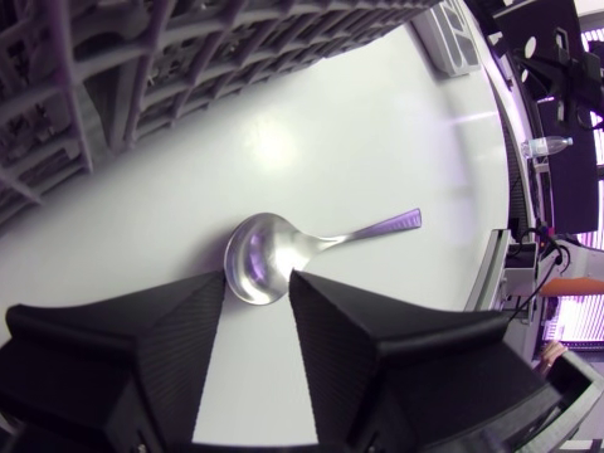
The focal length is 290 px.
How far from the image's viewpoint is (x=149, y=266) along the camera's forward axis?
112 mm

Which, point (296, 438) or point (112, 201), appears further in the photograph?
point (296, 438)

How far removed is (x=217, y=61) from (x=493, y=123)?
0.73 metres

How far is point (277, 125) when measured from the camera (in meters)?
0.16

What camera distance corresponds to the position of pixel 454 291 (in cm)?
31.5

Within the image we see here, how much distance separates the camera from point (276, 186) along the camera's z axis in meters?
0.15

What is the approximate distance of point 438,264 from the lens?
28.1 cm

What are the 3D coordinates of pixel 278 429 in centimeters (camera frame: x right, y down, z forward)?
(-0.9, 13.4, 15.3)

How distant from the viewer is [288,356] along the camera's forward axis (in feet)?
0.52

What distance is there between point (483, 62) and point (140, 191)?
100.2 cm

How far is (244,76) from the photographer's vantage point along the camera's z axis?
0.359 feet

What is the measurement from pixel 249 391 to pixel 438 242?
0.23 meters

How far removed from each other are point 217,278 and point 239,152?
72mm

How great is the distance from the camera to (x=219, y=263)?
0.437ft

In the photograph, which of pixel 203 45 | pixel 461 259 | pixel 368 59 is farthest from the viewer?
pixel 461 259

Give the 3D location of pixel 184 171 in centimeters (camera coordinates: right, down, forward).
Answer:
(-5.4, -2.5, 12.3)

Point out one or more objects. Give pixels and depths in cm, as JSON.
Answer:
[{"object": "metal spoon", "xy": [269, 253], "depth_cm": 13.3}]

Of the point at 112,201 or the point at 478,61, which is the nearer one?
the point at 112,201
